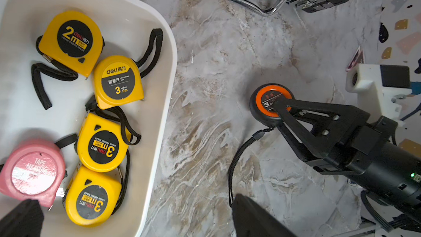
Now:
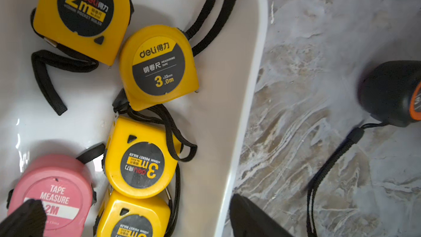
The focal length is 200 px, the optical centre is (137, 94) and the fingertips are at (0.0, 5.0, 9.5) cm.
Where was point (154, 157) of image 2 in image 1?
[111, 142]
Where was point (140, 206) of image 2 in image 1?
[100, 178]
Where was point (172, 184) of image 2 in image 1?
[123, 165]
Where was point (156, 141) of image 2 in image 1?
[114, 130]
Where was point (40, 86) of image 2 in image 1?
[35, 88]
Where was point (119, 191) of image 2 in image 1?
[86, 165]
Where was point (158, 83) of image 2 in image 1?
[118, 91]
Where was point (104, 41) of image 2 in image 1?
[84, 61]
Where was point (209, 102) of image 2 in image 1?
[149, 109]
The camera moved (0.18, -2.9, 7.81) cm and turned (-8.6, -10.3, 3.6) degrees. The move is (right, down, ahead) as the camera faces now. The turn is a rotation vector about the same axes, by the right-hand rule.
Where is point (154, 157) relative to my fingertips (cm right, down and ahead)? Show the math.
In image 1: (111, 142)
Lens distortion: small
Corrected for the turn = (111, 142) rotated by (8.6, 10.3, -3.6) degrees = (149, 111)
Shift in y = 111 - 157 = -46 px
Pixels from centre = 111 - 94 = 17 px
Depth = (focal length * move down - pixels from centre * move ahead) / shift = (200 * (-2.9) - 17 * 7.81) / (-46) = (-580 - 132.77) / (-46) = -712.77 / (-46) = 15.5 cm
Right of the camera ~ 1.3 cm
Down from the camera ~ 4.6 cm
From the fingertips = (right, down, depth) - fingertips = (1.3, 4.6, 15.5) - (0.0, 5.0, 9.5) = (1.3, -0.4, 6.0) cm
Between the fingers? no
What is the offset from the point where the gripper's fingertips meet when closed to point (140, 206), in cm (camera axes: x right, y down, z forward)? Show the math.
In image 1: (100, 178)
Lens distortion: small
Corrected for the turn = (100, 178) rotated by (8.6, 10.3, -3.6) degrees = (141, 144)
Shift in y = 144 - 206 = -62 px
Pixels from centre = 144 - 94 = 50 px
Depth = (focal length * move down - pixels from centre * move ahead) / shift = (200 * (-2.9) - 50 * 7.81) / (-62) = (-580 - 390.5) / (-62) = -970.5 / (-62) = 15.7 cm
Right of the camera ~ 0.2 cm
Down from the camera ~ 8.2 cm
From the fingertips = (right, down, depth) - fingertips = (0.2, 8.2, 15.7) - (0.0, 5.0, 9.5) = (0.2, 3.2, 6.2) cm
Between the fingers? no
